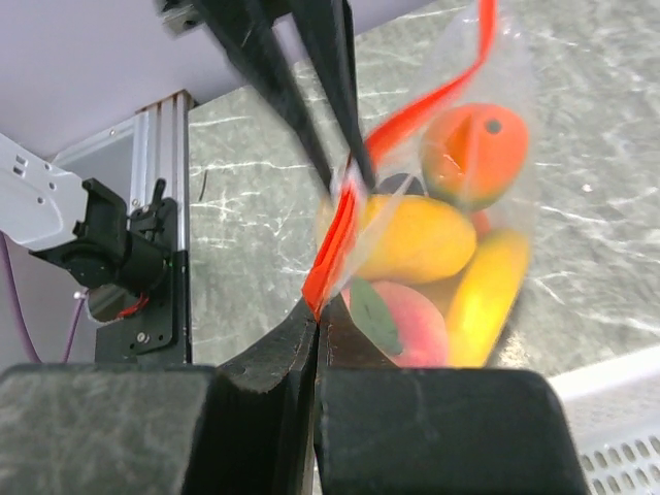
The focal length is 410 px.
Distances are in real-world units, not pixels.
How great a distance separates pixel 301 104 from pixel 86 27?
555 millimetres

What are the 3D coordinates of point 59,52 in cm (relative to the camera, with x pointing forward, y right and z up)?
(54.1, -37.7, 26.1)

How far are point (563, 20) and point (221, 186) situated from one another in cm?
44.9

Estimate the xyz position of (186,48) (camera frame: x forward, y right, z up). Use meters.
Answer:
(0.571, -0.216, 0.279)

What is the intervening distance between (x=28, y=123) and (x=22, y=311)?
0.296 m

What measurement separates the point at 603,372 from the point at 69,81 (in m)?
0.717

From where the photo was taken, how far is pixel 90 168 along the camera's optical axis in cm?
63.7

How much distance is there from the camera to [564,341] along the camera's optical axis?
1.080ft

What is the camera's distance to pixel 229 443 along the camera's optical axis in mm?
38

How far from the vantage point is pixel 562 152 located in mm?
392

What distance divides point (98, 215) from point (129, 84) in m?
0.316

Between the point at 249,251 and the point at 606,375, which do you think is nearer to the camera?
the point at 606,375

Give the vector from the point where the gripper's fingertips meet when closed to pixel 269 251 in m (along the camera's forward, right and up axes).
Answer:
(0.312, -0.072, 0.012)

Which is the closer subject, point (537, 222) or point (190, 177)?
point (537, 222)

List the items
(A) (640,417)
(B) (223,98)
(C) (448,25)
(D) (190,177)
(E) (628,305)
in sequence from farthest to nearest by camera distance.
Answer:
(B) (223,98) → (D) (190,177) → (C) (448,25) → (E) (628,305) → (A) (640,417)

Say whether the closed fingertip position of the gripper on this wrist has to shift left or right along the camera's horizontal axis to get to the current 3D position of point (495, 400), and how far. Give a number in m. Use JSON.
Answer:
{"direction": "right", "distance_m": 0.018}

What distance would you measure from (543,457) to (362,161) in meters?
0.122

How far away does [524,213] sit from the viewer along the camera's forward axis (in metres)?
0.377

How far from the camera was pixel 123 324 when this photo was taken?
1.572 ft

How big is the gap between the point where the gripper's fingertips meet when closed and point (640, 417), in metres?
0.291

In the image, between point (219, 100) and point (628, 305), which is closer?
point (628, 305)

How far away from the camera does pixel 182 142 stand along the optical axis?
0.585m

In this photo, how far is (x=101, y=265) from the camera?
39.6 cm

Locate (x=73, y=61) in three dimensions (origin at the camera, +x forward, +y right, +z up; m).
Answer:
(0.557, -0.368, 0.256)

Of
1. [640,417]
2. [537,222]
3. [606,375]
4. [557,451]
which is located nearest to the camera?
[557,451]

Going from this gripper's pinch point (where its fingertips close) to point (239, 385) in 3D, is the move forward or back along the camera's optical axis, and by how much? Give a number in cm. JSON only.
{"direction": "back", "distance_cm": 10.8}

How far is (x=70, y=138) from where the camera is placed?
66.9cm
